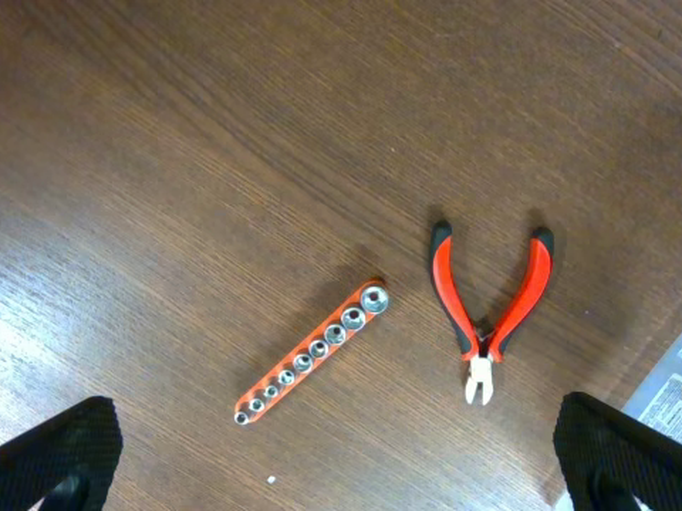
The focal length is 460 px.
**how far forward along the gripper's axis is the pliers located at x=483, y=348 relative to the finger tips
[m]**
I'd say 0.151 m.

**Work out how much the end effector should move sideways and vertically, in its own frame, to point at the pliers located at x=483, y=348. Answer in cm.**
Move the gripper 8.6 cm right and 9.7 cm down.

